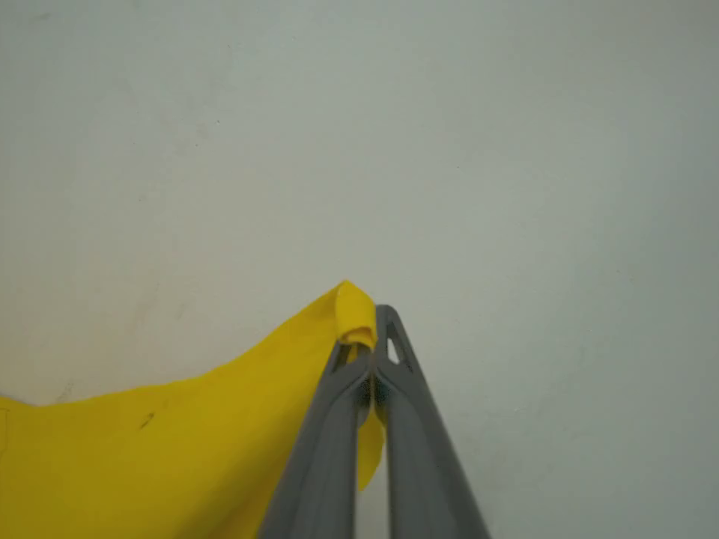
**how far away is the surface at column 300, row 103 from the surface at column 129, row 509
Use inches.**
8.3

**Camera distance of the garment at pixel column 136, row 448 in inches?**
7.2

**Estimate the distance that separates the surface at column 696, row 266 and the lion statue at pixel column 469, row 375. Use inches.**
not in this picture

**Please estimate how far the surface at column 593, row 137 lies from the surface at column 7, row 61. Use inches.**
11.5

